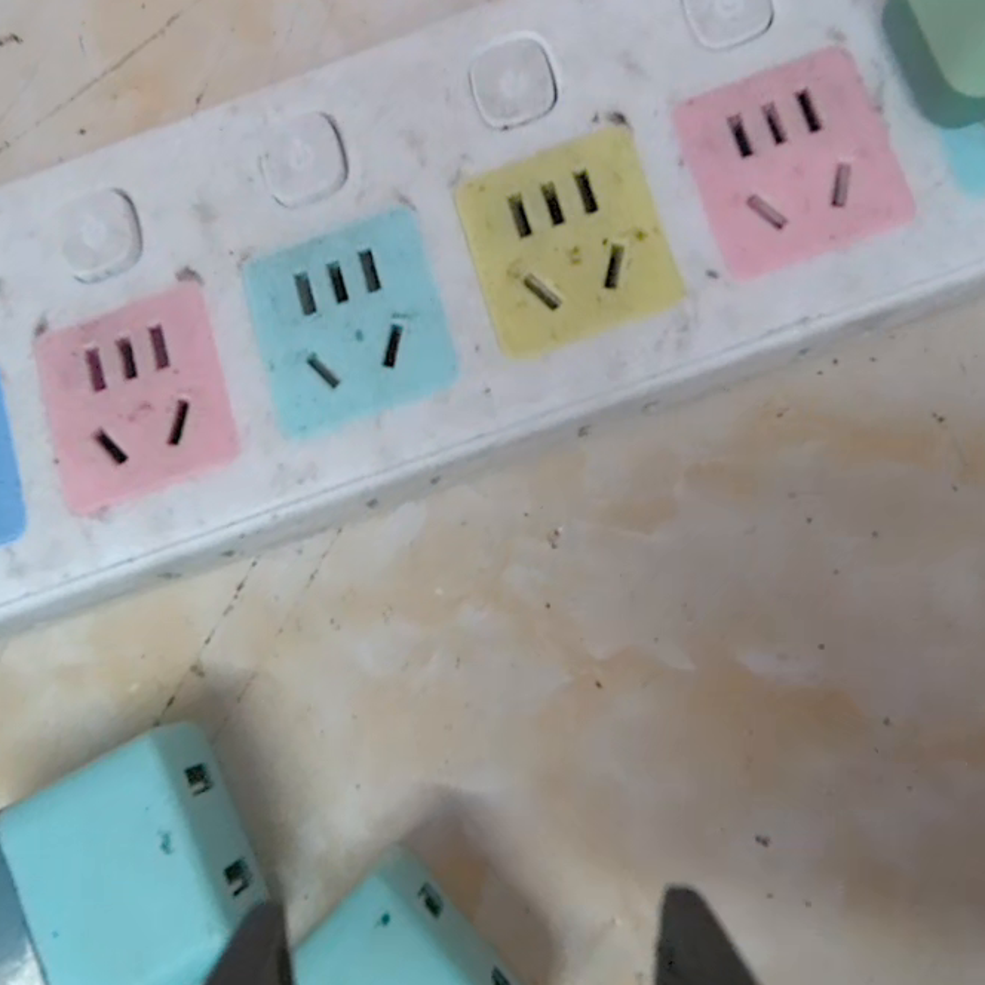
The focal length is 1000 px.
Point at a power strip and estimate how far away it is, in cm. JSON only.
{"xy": [559, 331], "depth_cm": 17.7}
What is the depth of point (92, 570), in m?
0.180
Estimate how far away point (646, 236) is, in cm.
17.8
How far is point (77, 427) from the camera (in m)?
0.185
